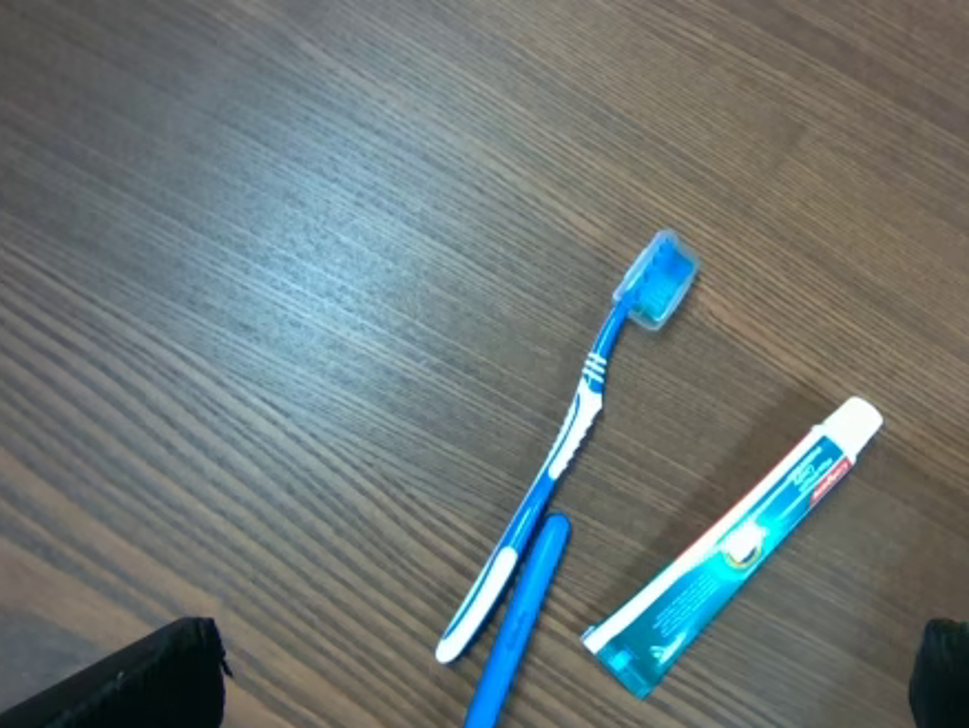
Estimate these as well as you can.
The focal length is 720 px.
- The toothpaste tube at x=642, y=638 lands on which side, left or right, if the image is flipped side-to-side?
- Left
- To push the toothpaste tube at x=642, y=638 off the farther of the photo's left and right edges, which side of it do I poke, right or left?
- Right
